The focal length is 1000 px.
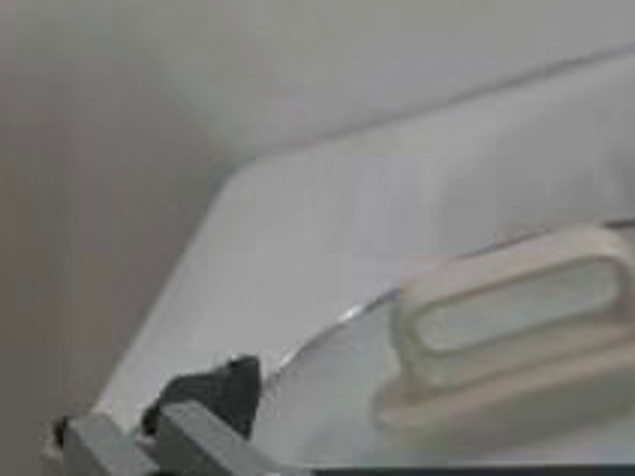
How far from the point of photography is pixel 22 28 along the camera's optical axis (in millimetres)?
766

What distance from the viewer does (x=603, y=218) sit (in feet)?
1.585

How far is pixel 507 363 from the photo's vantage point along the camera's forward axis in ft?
1.165

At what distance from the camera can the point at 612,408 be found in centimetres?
34.6

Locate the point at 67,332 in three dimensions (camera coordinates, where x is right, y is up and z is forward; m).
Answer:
(-0.209, -0.078, 0.875)

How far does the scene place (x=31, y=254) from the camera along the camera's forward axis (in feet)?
2.781

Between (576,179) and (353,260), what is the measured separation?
0.424 ft

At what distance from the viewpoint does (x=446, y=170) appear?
0.609 meters

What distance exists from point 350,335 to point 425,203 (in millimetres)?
136

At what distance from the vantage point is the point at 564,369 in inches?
13.45

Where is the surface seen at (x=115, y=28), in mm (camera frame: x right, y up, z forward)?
(-150, 159, 754)

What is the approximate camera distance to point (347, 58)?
0.735 metres

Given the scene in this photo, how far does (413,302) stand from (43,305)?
589 millimetres

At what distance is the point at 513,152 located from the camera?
0.602m

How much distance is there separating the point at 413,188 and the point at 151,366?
19.1 cm

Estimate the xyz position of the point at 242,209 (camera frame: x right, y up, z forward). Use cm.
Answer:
(-4.9, 2.0, 67.4)

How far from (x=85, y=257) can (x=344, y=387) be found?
0.462 m
